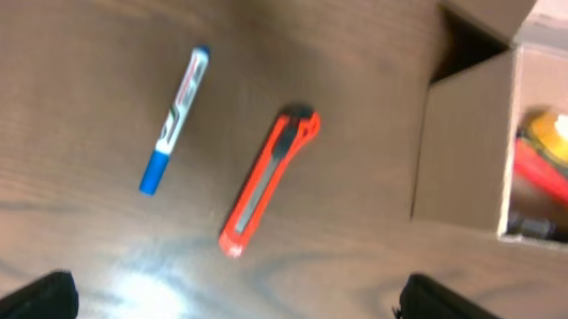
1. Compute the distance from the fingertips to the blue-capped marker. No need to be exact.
Approx. 23 centimeters
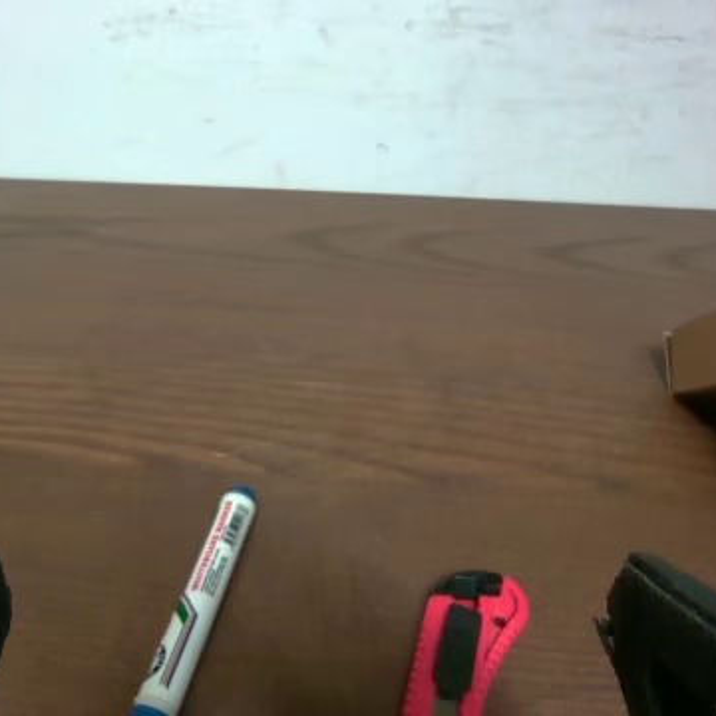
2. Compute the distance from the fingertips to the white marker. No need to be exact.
Approx. 15 centimeters
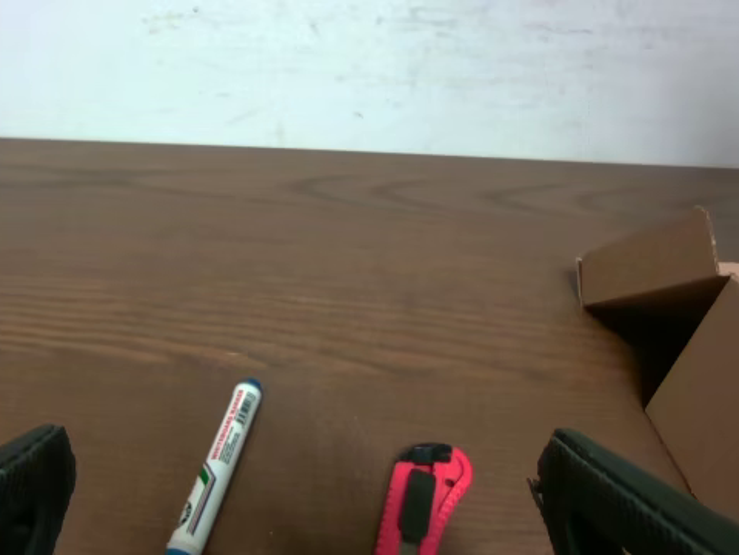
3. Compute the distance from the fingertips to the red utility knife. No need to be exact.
Approx. 18 centimeters
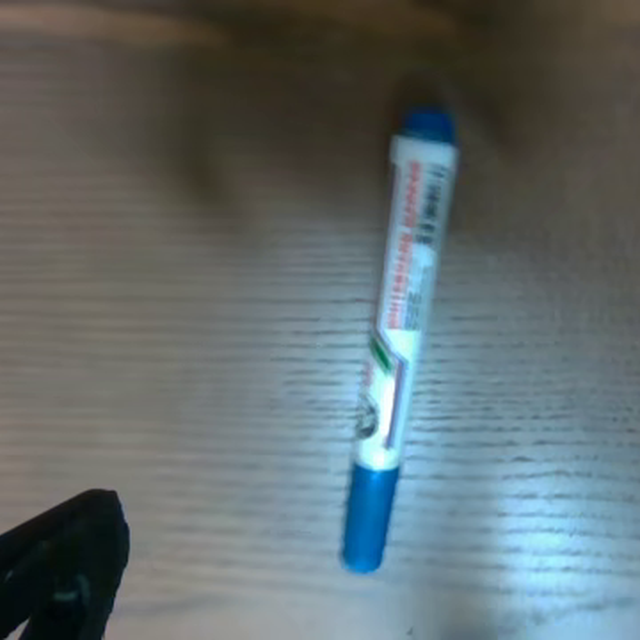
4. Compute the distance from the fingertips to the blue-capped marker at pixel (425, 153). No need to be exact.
Approx. 9 centimeters
